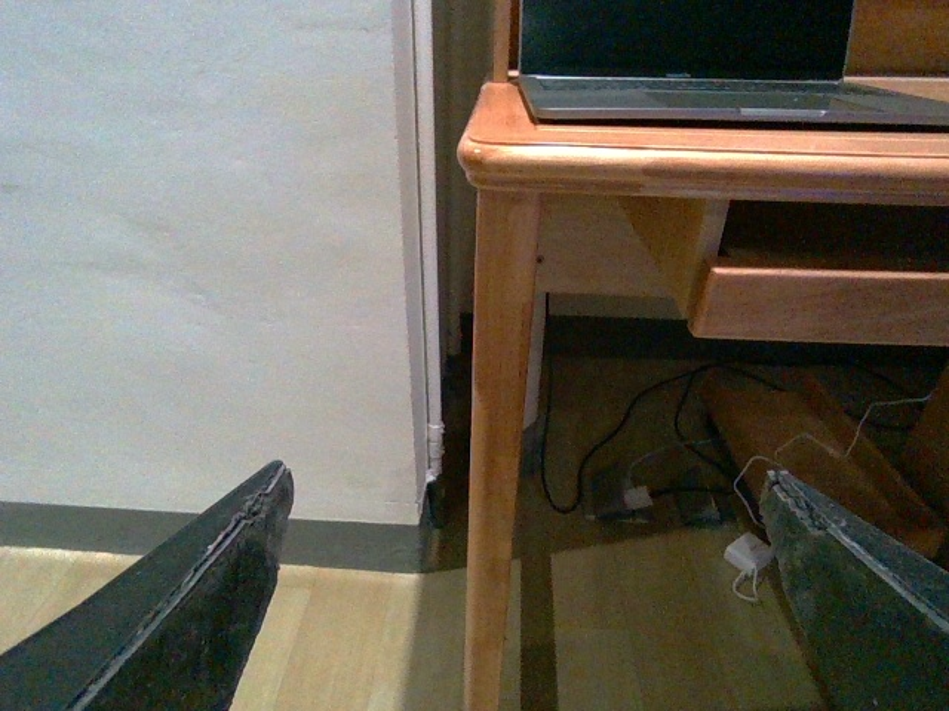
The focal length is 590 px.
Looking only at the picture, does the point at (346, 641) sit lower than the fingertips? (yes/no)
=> Yes
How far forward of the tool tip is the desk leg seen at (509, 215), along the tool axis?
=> 26.9 cm
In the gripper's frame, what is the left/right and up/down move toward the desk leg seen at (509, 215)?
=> Right 1.2 cm; down 2.9 cm
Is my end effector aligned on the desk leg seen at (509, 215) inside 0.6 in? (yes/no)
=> No
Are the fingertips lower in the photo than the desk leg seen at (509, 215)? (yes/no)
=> Yes
